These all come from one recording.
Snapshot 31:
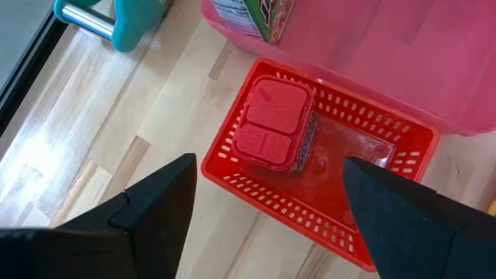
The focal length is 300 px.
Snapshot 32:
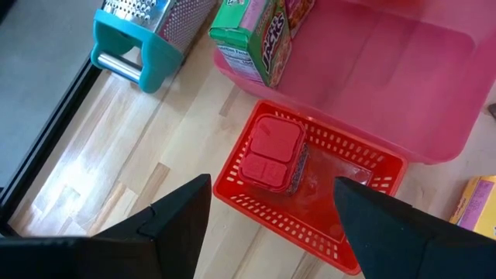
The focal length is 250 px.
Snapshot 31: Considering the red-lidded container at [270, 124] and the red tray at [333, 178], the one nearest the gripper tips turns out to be the red-lidded container.
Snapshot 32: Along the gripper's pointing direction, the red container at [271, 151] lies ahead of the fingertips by 11 centimetres.
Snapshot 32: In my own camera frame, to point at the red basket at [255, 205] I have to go down.
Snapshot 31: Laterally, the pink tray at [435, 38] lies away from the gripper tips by 17 centimetres right.
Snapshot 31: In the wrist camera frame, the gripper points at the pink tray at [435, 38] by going up.
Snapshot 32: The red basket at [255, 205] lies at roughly 27 centimetres from the camera.
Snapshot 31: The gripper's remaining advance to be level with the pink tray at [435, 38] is 19 centimetres.
